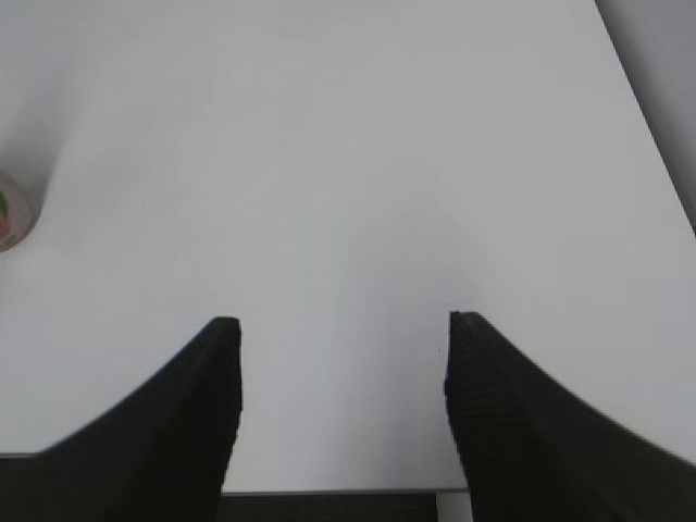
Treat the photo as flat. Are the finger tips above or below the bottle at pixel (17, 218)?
below

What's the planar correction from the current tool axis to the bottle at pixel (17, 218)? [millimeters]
left: 247 / down: 82

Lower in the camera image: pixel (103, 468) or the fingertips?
pixel (103, 468)

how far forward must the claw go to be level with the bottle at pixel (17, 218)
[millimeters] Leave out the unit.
292

